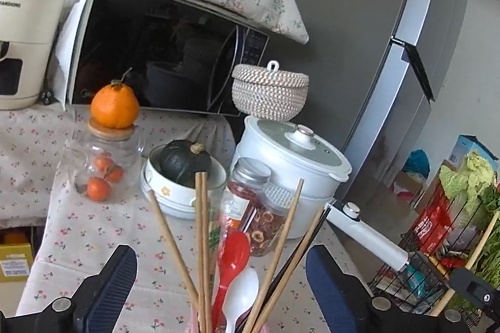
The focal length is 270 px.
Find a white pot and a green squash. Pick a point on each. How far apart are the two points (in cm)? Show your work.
White pot: pixel (291, 149), depth ≈ 46.6 cm
Green squash: pixel (183, 157), depth ≈ 47.3 cm
Offset in the image plane ≈ 19.1 cm
Depth offset = 47.3 - 46.6 = 0.7 cm
Straight-line distance = √(offset in the image plane² + depth offset²) = √(19.1² + 0.7²) = 19.1 cm
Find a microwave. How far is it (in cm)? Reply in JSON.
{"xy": [176, 47], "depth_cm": 52.5}
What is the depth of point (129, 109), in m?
0.402
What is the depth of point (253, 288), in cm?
24.0
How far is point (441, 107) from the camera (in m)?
2.105
